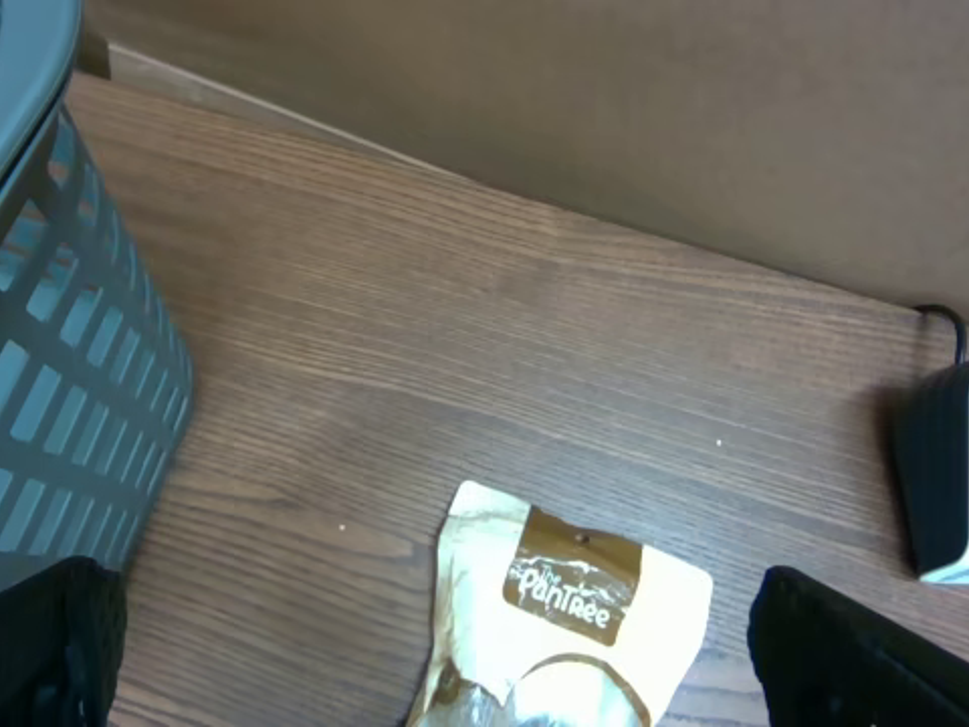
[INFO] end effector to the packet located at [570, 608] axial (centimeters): 19
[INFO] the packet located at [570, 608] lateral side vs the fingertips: right
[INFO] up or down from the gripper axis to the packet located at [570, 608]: down
